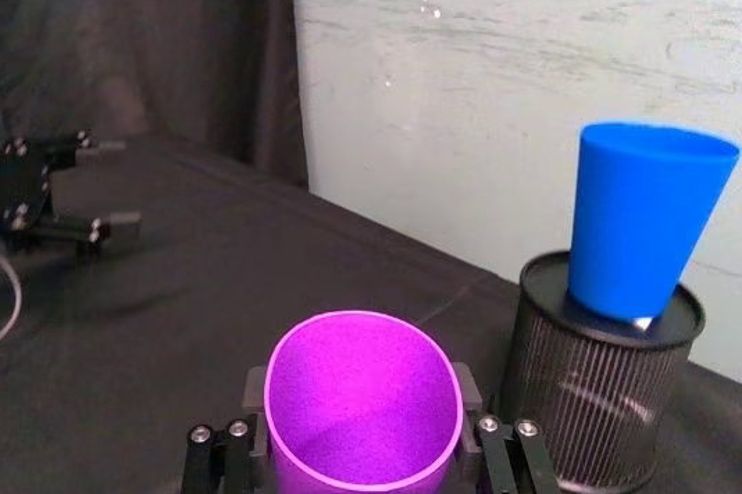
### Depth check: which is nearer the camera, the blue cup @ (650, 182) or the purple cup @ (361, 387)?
The purple cup.

